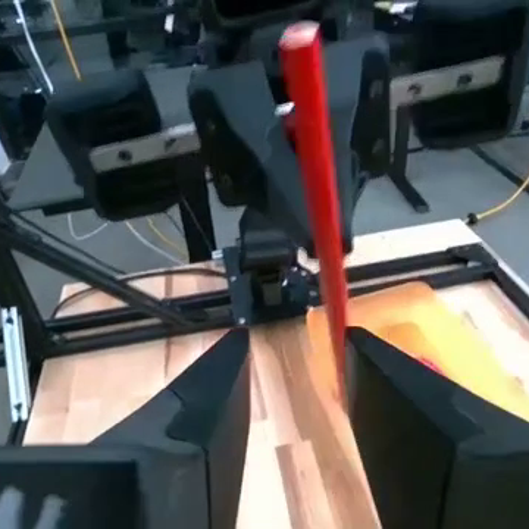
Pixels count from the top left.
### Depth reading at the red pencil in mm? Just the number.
94

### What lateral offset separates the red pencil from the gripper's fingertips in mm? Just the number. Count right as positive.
-2

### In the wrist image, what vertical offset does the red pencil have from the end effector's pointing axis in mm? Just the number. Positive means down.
-62

